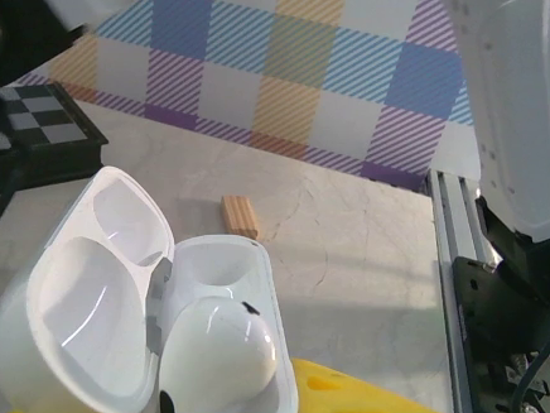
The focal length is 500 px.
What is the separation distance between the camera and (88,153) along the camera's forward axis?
1.734ft

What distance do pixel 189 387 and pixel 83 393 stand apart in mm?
14

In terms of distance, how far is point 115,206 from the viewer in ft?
0.294

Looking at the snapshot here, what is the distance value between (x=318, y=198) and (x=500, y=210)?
0.840 ft

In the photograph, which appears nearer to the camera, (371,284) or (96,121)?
(371,284)

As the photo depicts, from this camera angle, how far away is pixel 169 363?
6.1 centimetres

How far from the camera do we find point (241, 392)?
0.061 meters

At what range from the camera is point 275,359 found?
0.210 feet

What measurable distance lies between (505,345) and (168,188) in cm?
36.1

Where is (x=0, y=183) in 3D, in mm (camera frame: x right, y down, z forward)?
(-282, -23, 479)

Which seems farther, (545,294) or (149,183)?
(149,183)

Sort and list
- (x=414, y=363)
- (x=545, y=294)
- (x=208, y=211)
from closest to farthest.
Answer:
1. (x=545, y=294)
2. (x=414, y=363)
3. (x=208, y=211)

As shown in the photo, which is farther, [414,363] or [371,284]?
[371,284]

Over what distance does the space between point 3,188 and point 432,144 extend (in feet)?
1.823

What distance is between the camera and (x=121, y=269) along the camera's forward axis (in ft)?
0.237

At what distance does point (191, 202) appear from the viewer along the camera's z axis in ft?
1.783

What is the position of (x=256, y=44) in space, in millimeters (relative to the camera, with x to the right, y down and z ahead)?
(-27, -227, 696)

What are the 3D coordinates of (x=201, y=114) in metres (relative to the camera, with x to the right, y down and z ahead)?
(-0.116, -0.144, 0.765)

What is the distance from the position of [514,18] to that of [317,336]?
27.1cm

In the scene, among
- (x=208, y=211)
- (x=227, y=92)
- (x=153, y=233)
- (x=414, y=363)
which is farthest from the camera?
(x=227, y=92)

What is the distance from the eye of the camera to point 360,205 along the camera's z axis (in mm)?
613

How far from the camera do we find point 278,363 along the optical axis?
67 millimetres

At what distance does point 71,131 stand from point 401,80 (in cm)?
43.3
